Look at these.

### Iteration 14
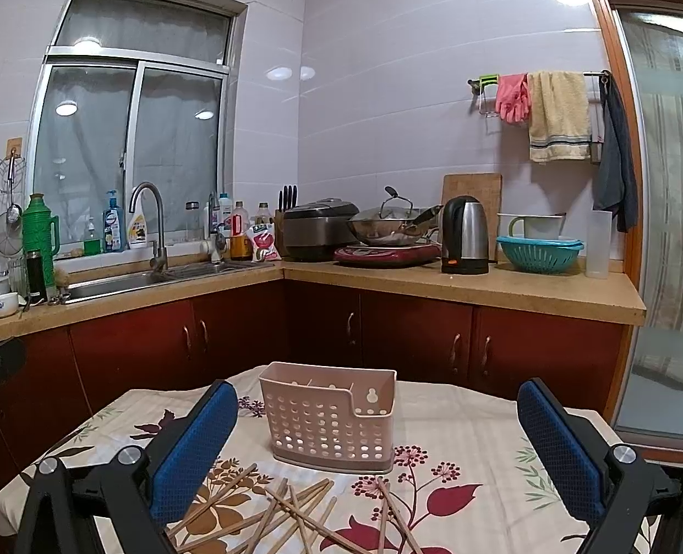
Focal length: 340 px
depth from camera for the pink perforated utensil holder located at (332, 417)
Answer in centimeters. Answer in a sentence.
The depth at the pink perforated utensil holder located at (332, 417) is 42.2 cm.

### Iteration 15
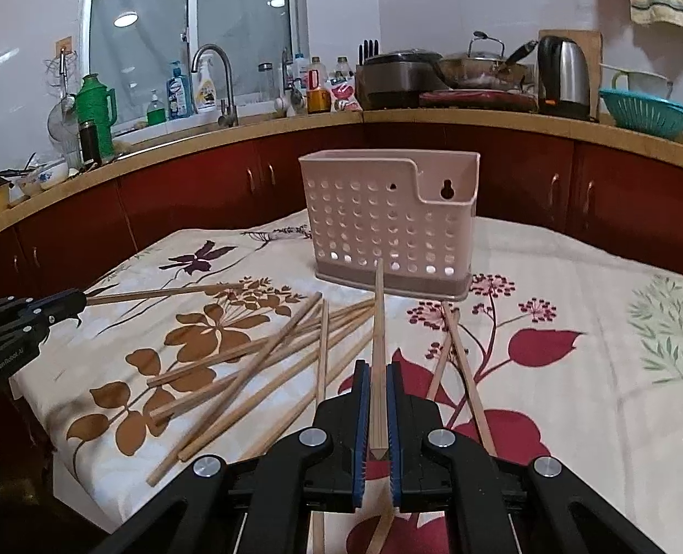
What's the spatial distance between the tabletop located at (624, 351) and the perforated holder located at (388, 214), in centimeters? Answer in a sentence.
The tabletop located at (624, 351) and the perforated holder located at (388, 214) sit about 26.9 cm from each other.
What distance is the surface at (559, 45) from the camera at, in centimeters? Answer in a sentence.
The surface at (559, 45) lies at roughly 55.2 cm from the camera.
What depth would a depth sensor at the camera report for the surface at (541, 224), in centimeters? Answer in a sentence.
From the viewpoint of this photo, the surface at (541, 224) is 64.7 cm away.
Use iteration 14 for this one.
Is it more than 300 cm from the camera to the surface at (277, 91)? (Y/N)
N
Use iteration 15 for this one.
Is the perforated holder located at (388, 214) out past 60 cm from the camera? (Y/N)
N
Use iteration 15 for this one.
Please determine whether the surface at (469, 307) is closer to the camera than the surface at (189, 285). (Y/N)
Y
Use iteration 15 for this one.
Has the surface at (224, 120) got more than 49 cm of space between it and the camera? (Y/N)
Y
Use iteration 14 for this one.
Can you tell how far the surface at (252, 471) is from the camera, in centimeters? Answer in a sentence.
The surface at (252, 471) sits 43.7 cm from the camera.
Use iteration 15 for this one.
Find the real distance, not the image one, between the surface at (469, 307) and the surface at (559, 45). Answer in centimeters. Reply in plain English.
Straight-line distance, the surface at (469, 307) to the surface at (559, 45): 75.0 cm.
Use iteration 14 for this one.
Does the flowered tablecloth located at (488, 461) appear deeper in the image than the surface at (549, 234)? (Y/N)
N
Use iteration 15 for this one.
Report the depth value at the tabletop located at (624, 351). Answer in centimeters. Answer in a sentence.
From where the picture was taken, the tabletop located at (624, 351) is about 22.6 cm away.
